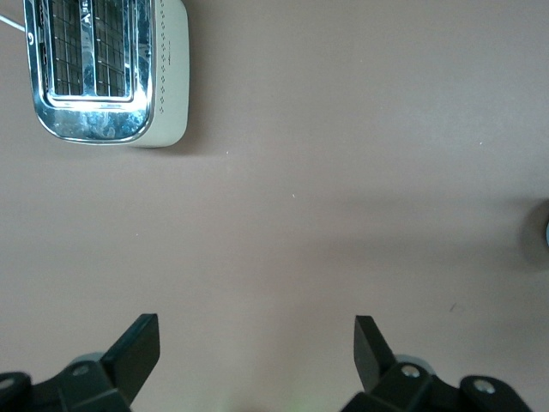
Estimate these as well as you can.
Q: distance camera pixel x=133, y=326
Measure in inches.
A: About 5.4 inches from the camera.
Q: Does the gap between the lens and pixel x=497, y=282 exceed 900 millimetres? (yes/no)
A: No.
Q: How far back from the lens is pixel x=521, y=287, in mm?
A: 623 millimetres from the camera.
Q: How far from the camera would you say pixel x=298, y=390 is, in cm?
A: Roughly 66.5 centimetres from the viewpoint.
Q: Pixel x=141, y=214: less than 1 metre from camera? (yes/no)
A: Yes.
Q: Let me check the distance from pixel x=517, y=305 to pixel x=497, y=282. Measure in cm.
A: Straight line: 6.3 centimetres.
